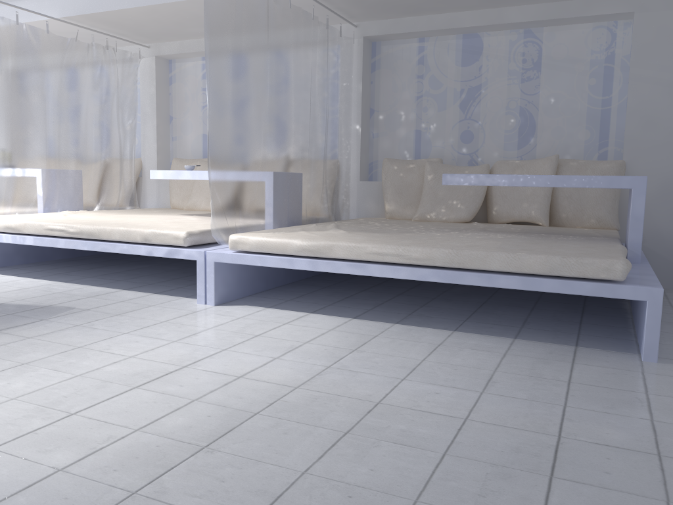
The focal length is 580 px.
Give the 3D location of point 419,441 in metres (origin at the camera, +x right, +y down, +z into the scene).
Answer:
(0.22, 0.51, 1.57)

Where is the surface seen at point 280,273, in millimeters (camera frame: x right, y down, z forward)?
(-367, 137, 3849)

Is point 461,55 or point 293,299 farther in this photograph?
point 461,55

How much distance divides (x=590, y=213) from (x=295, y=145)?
2108 mm

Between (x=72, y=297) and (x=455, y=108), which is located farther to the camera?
(x=455, y=108)

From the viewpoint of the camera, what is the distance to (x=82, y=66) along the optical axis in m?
5.03

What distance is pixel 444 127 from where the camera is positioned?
4798mm

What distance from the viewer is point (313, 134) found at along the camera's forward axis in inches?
168

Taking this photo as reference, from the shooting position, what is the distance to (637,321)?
9.03 ft

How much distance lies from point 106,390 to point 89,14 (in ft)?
12.9

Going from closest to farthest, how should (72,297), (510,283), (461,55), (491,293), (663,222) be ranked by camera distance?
(510,283), (72,297), (491,293), (663,222), (461,55)

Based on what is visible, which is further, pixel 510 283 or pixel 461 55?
pixel 461 55

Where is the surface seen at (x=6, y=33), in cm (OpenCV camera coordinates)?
(-248, -164, 438)

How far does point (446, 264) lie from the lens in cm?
265

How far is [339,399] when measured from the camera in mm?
1864

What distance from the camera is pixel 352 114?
4.91m

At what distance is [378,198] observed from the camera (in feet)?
16.1

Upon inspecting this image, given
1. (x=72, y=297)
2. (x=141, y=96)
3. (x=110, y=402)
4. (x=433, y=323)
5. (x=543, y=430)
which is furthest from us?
(x=141, y=96)

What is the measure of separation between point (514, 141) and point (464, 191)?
63 centimetres

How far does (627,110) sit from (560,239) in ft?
4.91

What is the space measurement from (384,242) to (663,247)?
235cm

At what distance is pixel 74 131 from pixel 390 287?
3113 mm

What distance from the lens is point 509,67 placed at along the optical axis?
454cm
